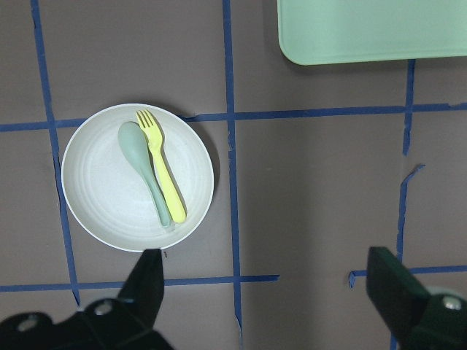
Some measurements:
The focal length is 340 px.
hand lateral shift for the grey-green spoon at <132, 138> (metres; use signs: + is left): 0.155
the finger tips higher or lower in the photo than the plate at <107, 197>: lower
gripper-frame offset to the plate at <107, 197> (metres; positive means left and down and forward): 0.199, 0.057, 0.298
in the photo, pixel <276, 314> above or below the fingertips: below
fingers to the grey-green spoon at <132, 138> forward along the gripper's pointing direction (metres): 0.287
